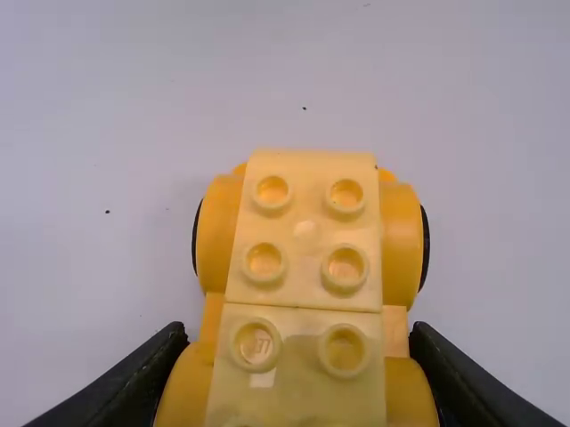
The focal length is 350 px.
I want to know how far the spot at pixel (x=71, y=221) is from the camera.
Around 12.2 centimeters.
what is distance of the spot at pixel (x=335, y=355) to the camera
Roughly 6.4 centimeters from the viewpoint.
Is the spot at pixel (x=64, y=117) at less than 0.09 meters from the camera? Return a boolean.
False
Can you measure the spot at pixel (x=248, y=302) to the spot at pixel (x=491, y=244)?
Estimated: 8.7 centimeters.
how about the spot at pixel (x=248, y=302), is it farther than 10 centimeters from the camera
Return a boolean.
False
